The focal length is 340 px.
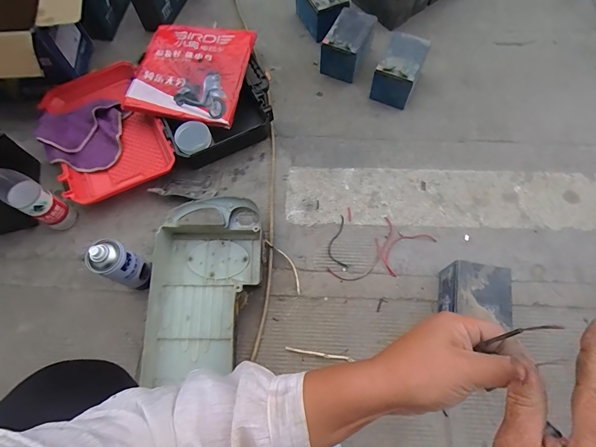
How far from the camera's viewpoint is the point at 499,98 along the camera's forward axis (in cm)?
92.4

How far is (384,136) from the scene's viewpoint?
873 millimetres

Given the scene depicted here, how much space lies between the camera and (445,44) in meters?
0.994

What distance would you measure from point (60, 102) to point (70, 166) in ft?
0.644

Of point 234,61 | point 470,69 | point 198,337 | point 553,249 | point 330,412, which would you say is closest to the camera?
point 330,412

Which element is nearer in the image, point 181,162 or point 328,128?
point 181,162

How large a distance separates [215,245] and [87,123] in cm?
44.8

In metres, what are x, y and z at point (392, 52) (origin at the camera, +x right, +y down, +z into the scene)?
(0.238, -0.431, 0.848)

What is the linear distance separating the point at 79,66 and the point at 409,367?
1228mm

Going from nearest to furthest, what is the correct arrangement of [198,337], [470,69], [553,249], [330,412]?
[330,412]
[198,337]
[553,249]
[470,69]

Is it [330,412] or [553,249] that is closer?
[330,412]

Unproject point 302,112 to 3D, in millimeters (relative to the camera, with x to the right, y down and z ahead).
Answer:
(13, -296, 900)

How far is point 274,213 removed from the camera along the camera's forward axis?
2.584 ft

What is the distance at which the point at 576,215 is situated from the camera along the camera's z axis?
77.0cm

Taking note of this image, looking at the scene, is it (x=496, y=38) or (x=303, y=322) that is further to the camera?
(x=496, y=38)

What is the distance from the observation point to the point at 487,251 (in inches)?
29.15

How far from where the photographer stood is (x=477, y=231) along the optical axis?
76.6 cm

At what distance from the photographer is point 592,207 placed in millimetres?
778

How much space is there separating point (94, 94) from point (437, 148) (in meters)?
0.952

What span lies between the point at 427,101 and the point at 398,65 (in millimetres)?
141

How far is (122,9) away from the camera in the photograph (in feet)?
3.652

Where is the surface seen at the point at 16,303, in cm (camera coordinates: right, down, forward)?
(-62.4, 17.8, 74.8)

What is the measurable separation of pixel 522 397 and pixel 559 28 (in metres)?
1.235
